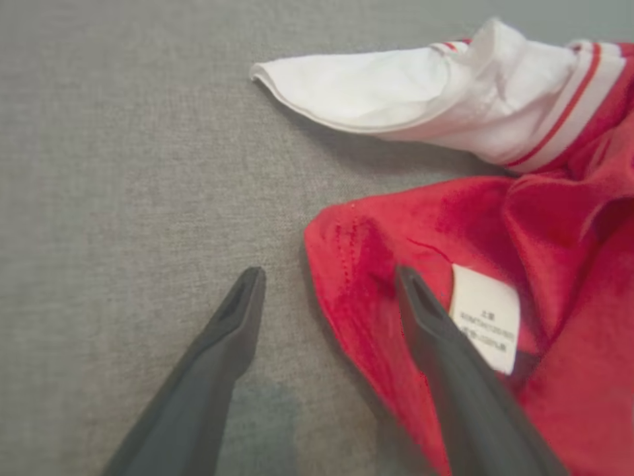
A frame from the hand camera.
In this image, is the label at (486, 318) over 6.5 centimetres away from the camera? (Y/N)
Y.
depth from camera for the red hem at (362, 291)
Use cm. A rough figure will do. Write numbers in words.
Ten centimetres.
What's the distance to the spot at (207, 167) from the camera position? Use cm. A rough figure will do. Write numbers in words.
Twelve centimetres.
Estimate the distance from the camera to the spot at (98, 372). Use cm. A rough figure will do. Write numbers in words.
Nine centimetres.
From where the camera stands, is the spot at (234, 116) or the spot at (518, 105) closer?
The spot at (518, 105).
